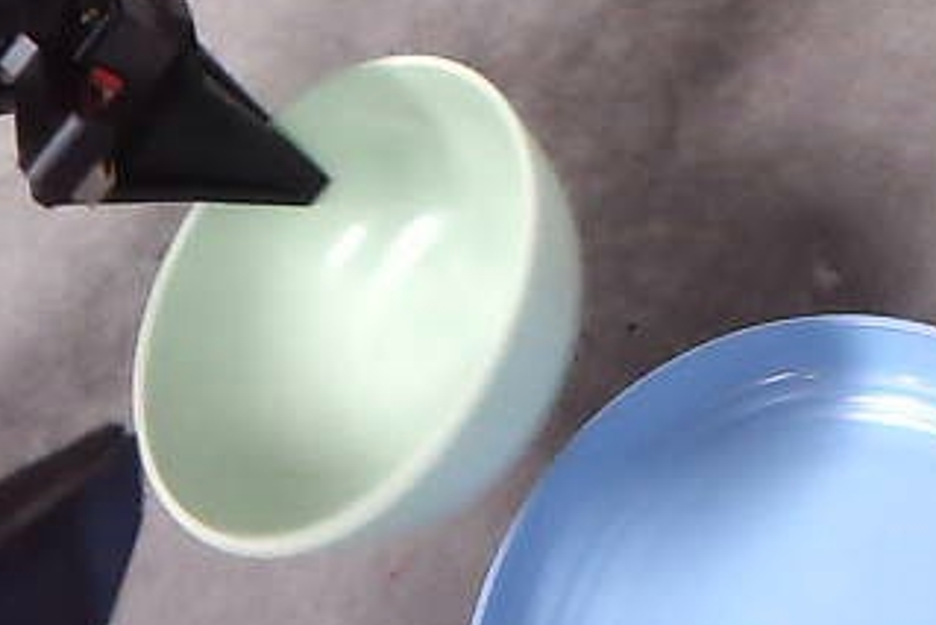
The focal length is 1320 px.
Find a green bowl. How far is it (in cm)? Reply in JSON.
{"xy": [356, 353], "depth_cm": 39.2}
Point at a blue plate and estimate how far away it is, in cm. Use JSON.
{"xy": [808, 605], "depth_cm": 36.2}
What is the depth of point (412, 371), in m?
0.385
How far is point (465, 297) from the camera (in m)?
0.389
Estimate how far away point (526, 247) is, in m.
0.316
